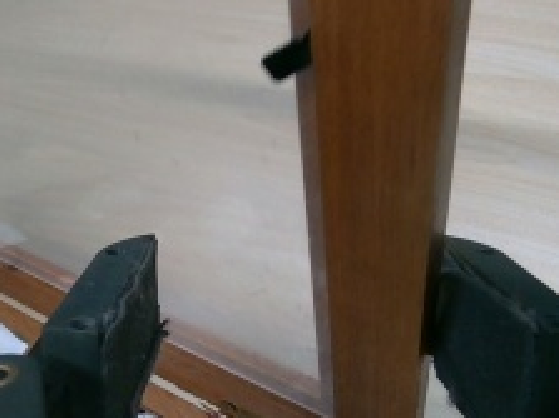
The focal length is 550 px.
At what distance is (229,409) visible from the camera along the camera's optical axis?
15.4cm

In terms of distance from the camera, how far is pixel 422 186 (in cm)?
7.0

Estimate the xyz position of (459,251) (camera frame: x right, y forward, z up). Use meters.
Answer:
(0.028, 0.088, -0.007)

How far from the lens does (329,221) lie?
0.08 meters

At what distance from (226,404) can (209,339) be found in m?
0.02

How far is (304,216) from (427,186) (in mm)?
22

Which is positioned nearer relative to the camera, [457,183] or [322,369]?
[322,369]

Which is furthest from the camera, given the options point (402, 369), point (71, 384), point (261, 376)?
point (261, 376)

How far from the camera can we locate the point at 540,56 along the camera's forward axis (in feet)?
0.88

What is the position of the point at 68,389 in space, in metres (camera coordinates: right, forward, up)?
(-0.027, 0.067, -0.023)

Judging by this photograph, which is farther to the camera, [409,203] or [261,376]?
[261,376]

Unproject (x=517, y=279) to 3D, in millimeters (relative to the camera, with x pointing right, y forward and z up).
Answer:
(33, 78, -10)

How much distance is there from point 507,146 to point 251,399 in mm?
162

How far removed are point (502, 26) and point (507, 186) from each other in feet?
0.33

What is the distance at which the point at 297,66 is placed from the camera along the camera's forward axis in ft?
0.23

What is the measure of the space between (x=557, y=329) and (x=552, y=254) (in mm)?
160

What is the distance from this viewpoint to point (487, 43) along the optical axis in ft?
0.93

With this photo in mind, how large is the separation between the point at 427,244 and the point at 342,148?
0.02 m

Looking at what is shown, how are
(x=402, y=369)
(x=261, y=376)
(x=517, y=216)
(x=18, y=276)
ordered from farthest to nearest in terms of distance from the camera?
(x=517, y=216), (x=18, y=276), (x=261, y=376), (x=402, y=369)

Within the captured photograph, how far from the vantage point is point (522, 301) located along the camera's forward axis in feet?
0.23

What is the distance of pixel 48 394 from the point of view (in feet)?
0.22

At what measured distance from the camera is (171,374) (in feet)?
0.53

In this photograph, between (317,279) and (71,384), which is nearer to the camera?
(71,384)
